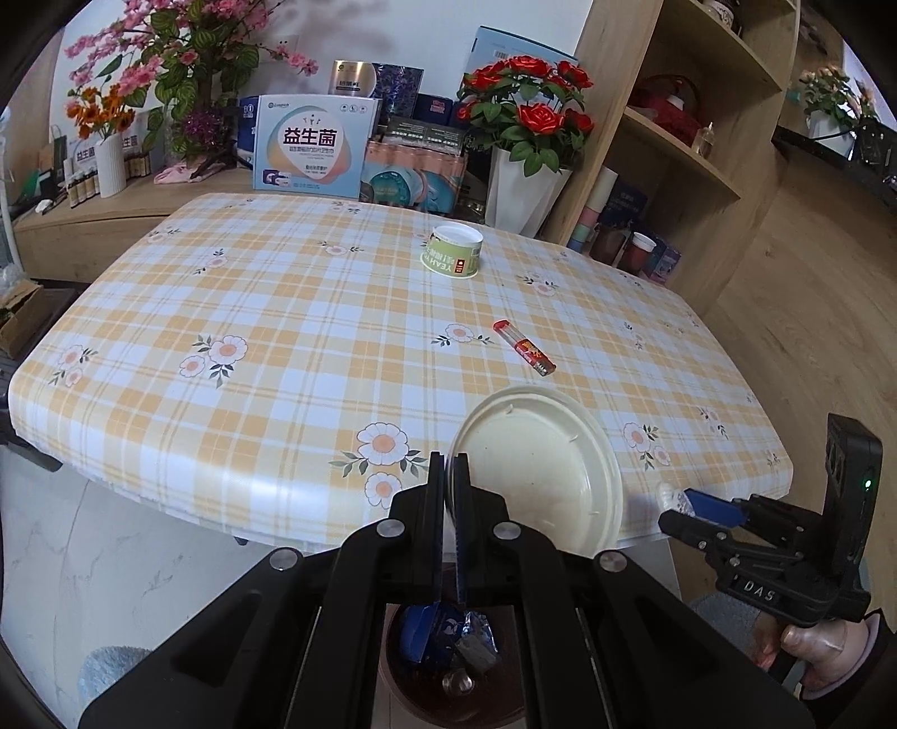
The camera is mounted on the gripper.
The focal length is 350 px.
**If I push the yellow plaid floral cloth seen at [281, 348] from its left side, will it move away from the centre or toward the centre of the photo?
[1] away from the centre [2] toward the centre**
2

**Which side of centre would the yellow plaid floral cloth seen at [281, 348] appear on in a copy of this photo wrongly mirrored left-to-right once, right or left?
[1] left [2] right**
2

